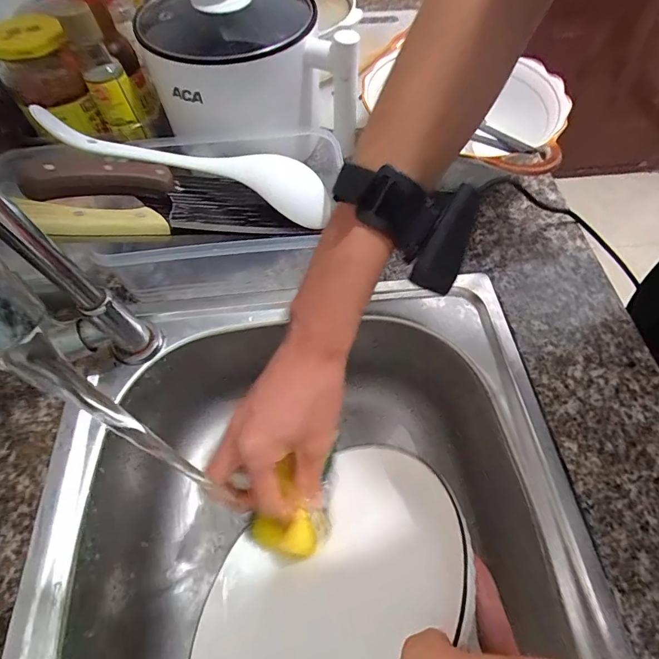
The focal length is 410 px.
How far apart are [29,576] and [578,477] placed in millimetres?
373

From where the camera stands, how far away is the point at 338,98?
1.255 feet

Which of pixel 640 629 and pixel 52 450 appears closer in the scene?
pixel 640 629

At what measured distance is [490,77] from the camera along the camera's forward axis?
239 millimetres

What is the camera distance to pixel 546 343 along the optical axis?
346 mm

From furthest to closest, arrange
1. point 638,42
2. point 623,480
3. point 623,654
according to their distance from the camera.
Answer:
point 638,42 > point 623,480 > point 623,654

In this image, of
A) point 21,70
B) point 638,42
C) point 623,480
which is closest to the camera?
point 623,480

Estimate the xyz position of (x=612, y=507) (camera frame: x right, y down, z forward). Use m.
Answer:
(0.195, 0.122, 0.280)

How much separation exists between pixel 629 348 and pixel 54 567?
460mm

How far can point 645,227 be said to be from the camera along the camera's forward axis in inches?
67.45

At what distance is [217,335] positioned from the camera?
36.1 centimetres

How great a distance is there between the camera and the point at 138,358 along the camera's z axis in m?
0.337

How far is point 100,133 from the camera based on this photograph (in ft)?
1.378

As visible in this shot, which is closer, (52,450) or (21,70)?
(52,450)

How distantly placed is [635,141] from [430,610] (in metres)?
1.986

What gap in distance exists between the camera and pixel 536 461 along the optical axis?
29.5cm

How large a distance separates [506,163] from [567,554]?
302 mm

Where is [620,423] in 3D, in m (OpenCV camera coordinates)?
(0.221, 0.072, 0.309)

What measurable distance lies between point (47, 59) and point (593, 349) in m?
0.535

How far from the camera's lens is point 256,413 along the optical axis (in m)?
0.262

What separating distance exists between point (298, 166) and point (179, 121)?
0.133 meters

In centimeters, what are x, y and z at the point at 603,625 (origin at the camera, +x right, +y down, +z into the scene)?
(16.6, 17.9, 24.6)
